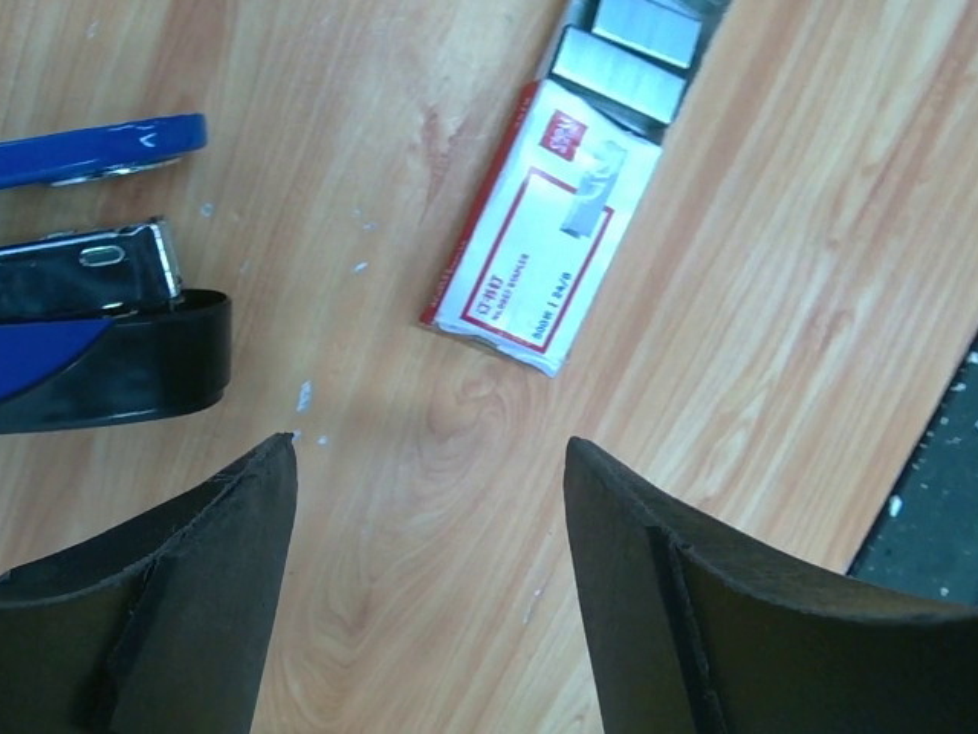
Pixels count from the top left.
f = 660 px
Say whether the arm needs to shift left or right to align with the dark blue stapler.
left
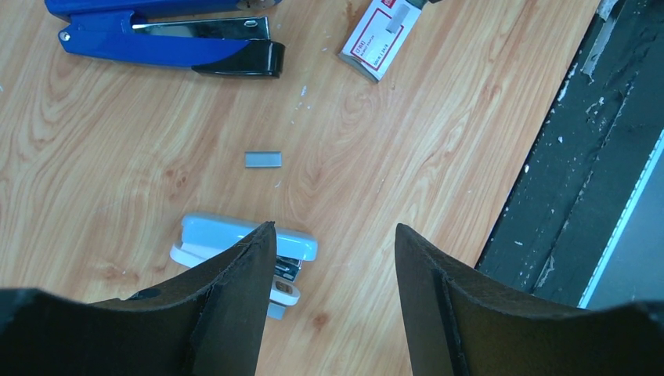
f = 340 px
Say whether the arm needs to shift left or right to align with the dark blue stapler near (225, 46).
left
